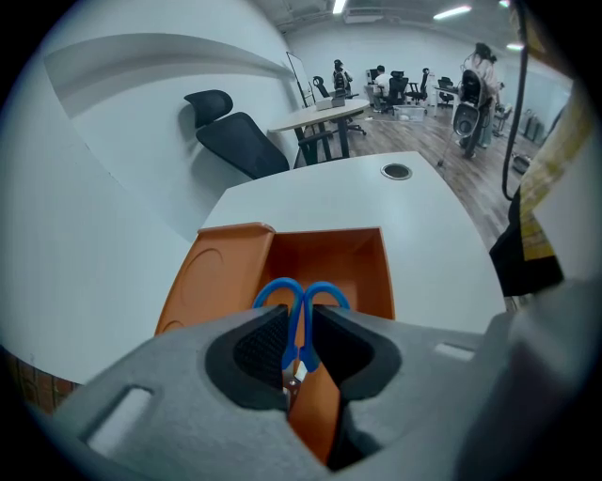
Q: Which sits closer to the camera, the point at (x=289, y=253) or the point at (x=348, y=185), in this frame? Format: JSON
A: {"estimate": "point at (x=289, y=253)"}
Q: Which sits closer to the camera, the container at (x=342, y=267) or the point at (x=234, y=147), in this frame? Format: JSON
A: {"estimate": "container at (x=342, y=267)"}
Q: Which sits closer to the camera, the point at (x=265, y=253) or the point at (x=341, y=131), in this frame? Format: JSON
A: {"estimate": "point at (x=265, y=253)"}
